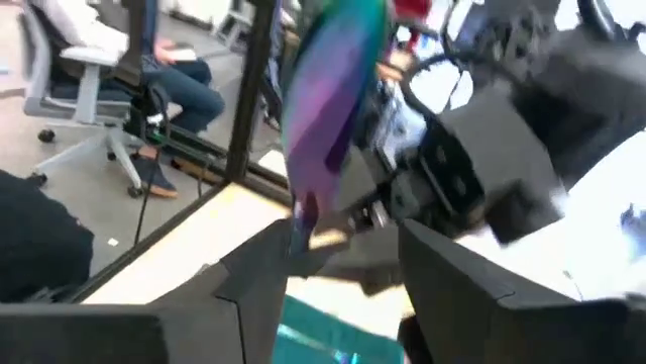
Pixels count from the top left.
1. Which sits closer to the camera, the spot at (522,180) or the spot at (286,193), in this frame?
The spot at (522,180)
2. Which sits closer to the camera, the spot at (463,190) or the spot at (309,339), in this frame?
The spot at (463,190)
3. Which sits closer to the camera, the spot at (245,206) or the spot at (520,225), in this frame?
The spot at (520,225)
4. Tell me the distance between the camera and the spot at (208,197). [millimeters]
642 millimetres
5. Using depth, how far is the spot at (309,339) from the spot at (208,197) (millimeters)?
347 millimetres
